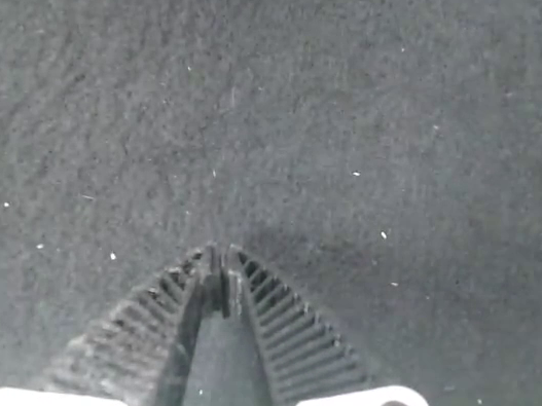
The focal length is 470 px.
- Check which of the spot at (338, 389) and the spot at (127, 140) is farther from the camera. Use a full sentence.
- Between the spot at (338, 389) and the spot at (127, 140), the greater distance from the camera belongs to the spot at (127, 140).
- The spot at (408, 90): more than 6 centimetres from the lens or not? Return a boolean.
- true
- What's the camera depth reading for the spot at (459, 91)? In centimetres, please. No need to be exact. Use a full sentence.
- From the lens, the spot at (459, 91) is about 14 centimetres away.
- Length of the straight line joining the spot at (434, 382) and the spot at (127, 140)? In centimetres, please. No need to be exact. Use a full sentence.
- distance from the spot at (434, 382) to the spot at (127, 140) is roughly 11 centimetres
